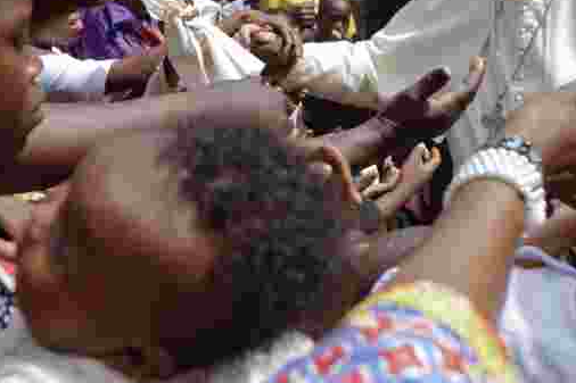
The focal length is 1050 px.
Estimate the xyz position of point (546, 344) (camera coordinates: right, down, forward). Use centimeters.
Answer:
(34, 20, 139)

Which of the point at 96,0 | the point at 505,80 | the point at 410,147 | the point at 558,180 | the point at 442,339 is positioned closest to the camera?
the point at 442,339

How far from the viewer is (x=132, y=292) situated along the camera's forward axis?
1.30 meters

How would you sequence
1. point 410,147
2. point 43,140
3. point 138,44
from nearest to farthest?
point 43,140 < point 410,147 < point 138,44

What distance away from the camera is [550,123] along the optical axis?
5.30 ft

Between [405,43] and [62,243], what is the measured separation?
276cm

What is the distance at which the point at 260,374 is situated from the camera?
1.30m

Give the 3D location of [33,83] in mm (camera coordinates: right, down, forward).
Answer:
(-439, -186, 1798)

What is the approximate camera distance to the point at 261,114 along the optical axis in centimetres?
222

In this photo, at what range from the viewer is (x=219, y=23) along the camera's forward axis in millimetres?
3109

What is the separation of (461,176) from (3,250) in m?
0.74

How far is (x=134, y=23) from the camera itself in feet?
18.9

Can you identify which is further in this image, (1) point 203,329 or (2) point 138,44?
(2) point 138,44

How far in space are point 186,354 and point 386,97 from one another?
270 cm

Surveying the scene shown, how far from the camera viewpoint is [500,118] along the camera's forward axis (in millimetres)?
3795

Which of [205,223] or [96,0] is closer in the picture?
[205,223]

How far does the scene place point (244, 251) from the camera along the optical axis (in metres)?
1.27

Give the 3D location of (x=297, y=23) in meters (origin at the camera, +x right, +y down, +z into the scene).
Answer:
(0.07, -1.18, 7.38)

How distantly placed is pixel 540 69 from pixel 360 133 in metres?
1.64

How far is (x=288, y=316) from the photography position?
1.32m

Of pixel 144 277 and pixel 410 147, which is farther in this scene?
pixel 410 147

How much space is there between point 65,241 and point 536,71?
2791mm

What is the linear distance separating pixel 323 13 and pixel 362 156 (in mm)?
4779
